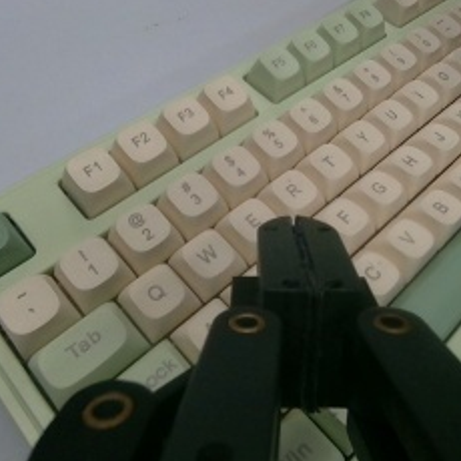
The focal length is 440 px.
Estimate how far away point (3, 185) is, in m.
0.183
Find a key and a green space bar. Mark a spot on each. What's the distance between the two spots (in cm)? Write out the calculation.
Key: pixel (35, 313), depth ≈ 11.6 cm
Green space bar: pixel (457, 275), depth ≈ 13.6 cm
Offset across the image ≈ 12.3 cm
Depth offset = 13.6 − 11.6 = 2.0 cm
Distance = √(offset across the image² + depth offset²) = √(12.3² + 2.0²) = 12.5 cm
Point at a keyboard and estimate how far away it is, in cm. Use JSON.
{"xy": [391, 129], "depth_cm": 16.8}
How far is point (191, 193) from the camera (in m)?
0.141
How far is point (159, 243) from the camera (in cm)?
13.1
